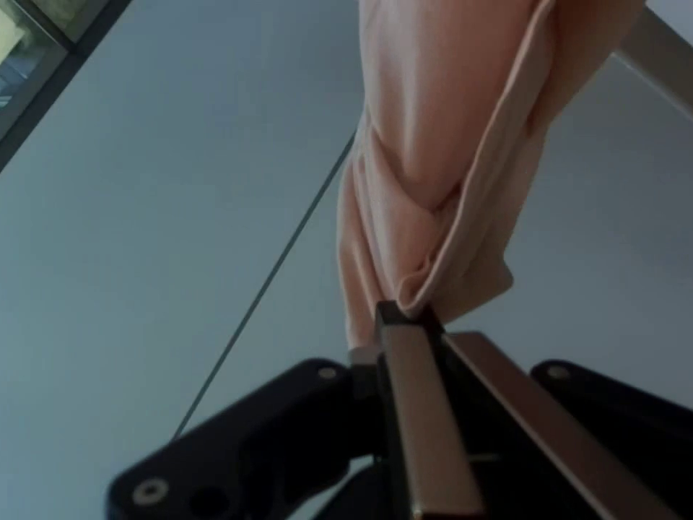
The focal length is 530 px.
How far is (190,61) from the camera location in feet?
4.030

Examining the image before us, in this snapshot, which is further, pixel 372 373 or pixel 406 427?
pixel 372 373

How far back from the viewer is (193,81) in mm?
1190

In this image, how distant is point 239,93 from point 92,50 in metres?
0.618

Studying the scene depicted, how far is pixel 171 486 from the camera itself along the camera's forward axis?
0.080 meters

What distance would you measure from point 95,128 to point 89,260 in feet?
1.286

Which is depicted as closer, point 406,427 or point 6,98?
point 406,427

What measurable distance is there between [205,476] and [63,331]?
1.040 m

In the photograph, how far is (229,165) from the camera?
1027 mm

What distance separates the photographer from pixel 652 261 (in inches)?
25.19

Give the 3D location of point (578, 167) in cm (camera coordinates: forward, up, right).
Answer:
(71.7, 12.0, 30.2)

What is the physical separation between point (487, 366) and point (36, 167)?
1.414 meters

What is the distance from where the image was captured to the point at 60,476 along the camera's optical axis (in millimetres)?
840

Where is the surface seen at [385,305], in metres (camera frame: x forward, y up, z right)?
(0.162, -0.014, 0.012)

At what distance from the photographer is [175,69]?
1237 mm

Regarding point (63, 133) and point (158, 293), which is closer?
point (158, 293)

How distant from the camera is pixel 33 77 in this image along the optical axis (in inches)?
58.62

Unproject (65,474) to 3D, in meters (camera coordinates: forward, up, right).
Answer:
(0.838, -0.352, -0.461)

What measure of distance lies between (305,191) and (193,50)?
56.9cm

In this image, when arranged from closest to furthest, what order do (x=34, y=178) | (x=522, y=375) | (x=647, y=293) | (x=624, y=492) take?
1. (x=624, y=492)
2. (x=522, y=375)
3. (x=647, y=293)
4. (x=34, y=178)

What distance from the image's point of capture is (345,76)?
1.016 meters

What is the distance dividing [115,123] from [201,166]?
337 mm

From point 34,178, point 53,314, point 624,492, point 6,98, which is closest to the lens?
point 624,492
